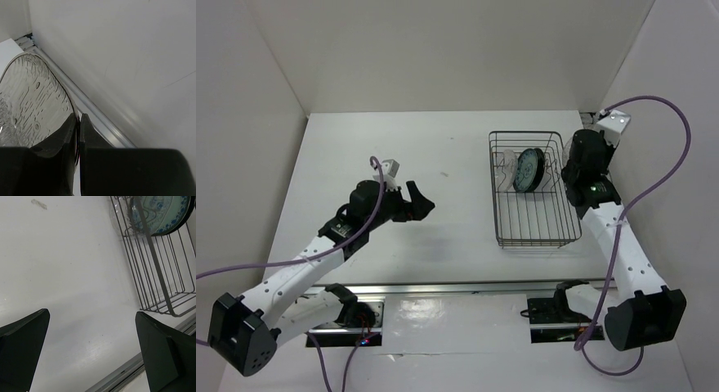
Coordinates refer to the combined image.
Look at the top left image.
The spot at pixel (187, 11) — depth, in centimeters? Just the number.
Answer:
23.2
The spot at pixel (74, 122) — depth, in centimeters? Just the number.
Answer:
11.7
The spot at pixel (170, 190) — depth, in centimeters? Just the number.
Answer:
3.0
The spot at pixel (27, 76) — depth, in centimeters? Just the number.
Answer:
18.4
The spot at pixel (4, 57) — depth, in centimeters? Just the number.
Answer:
52.3
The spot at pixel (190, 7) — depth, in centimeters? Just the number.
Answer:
22.7
